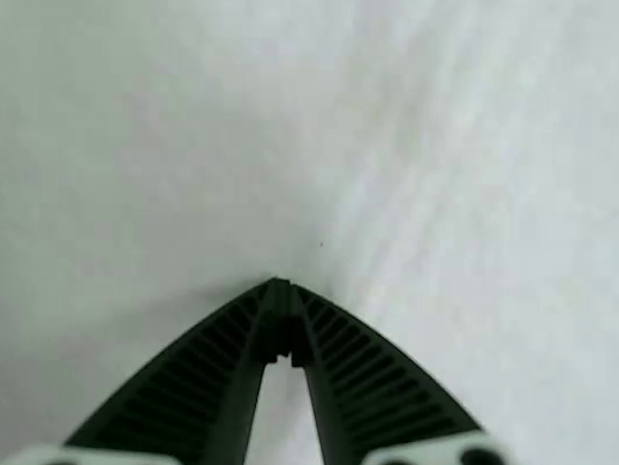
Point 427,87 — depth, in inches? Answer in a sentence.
It's about 4.5 inches away.
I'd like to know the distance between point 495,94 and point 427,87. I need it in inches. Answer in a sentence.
The distance is about 0.6 inches.
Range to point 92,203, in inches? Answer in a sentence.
It's about 4.9 inches away.
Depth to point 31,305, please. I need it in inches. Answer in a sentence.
The depth is 5.1 inches.
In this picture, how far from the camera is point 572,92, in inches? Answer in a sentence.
That's 4.4 inches.
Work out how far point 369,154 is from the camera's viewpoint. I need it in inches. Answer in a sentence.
Its depth is about 4.6 inches.
